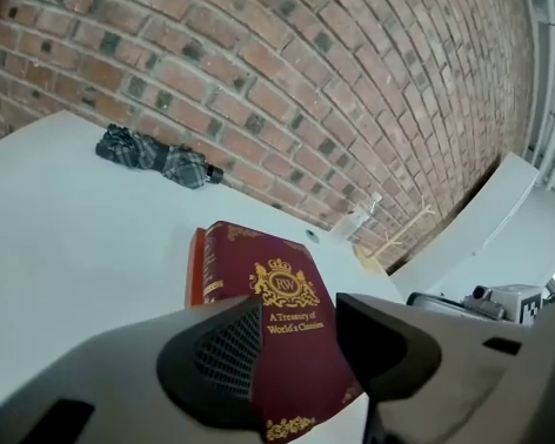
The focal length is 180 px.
Query: Estimate how far the top book at x=283, y=321 lies from the surface at x=186, y=294 in the physical scene.
Options: 4.7 inches | 8.1 inches
Result: 4.7 inches
Query: How far does the top book at x=283, y=321 lie from the point of view of this shot?
Options: 6.7 inches | 10.9 inches
Result: 6.7 inches
Query: how far away is the surface at x=385, y=132 from the camera in this shot
Options: 17.3 inches | 4.4 inches | 8.8 inches | 2.2 inches
Result: 17.3 inches
Query: How far is it from the surface at x=385, y=132 over to the surface at x=327, y=147?
Options: 12.1 inches | 5.1 inches | 7.9 inches
Result: 7.9 inches
Query: How far does the camera sit from the surface at x=252, y=247?
Options: 4.7 inches | 8.7 inches
Result: 8.7 inches
